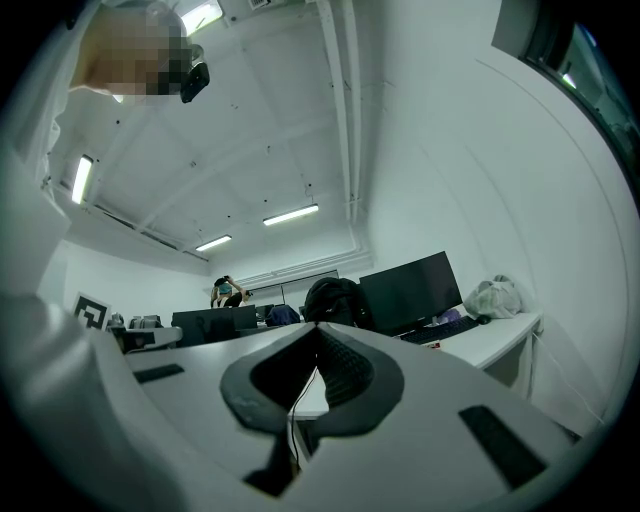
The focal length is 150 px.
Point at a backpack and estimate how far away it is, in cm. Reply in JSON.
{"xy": [337, 298], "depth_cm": 68.7}
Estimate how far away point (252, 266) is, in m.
4.065
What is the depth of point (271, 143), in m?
1.844
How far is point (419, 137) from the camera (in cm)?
87.9
